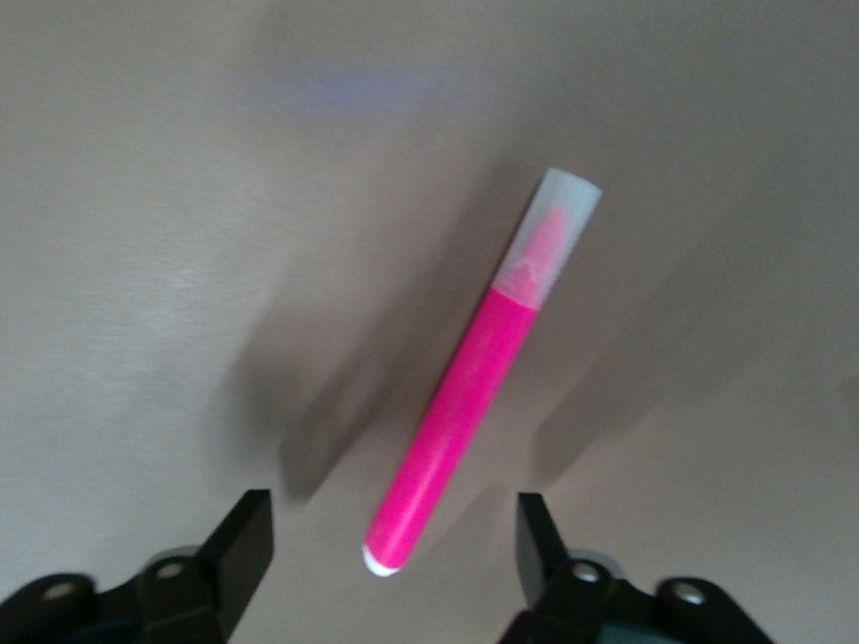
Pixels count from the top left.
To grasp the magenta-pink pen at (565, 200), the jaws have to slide right.
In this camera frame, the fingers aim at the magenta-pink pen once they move up.
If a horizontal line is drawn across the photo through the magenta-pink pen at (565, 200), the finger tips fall below it.
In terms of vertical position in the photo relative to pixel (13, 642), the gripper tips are further up.
